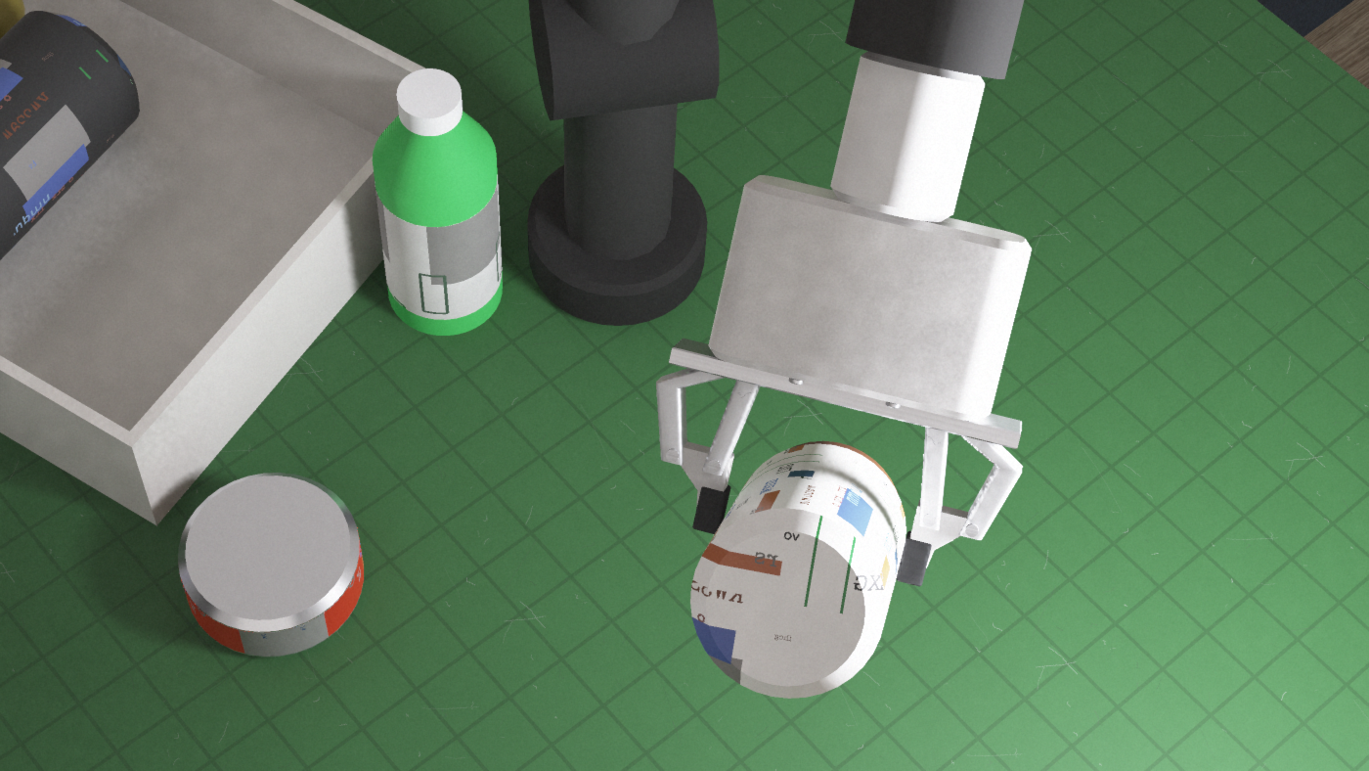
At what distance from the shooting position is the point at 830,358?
0.78 metres

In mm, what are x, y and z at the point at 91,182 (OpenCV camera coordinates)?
(-317, -108, 1234)

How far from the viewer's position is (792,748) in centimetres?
107.9

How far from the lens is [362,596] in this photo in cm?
111.2

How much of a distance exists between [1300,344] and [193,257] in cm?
58.3

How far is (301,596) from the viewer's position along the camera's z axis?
1.07 metres

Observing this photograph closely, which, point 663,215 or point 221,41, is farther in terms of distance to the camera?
point 221,41

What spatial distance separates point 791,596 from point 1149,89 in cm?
64.3

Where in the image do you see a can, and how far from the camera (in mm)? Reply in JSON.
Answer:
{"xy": [271, 565], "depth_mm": 1080}

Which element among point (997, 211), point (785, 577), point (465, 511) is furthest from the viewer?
point (997, 211)

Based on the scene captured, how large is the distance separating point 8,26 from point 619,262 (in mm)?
358

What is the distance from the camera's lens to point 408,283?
116.1 centimetres

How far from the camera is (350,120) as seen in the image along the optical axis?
4.138 ft

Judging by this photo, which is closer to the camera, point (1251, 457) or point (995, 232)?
point (995, 232)

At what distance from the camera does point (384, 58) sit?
1194 mm

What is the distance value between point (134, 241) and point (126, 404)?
10.1cm

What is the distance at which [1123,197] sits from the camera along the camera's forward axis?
4.133 ft

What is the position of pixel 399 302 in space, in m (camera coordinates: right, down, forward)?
(-0.146, -0.042, 1.184)
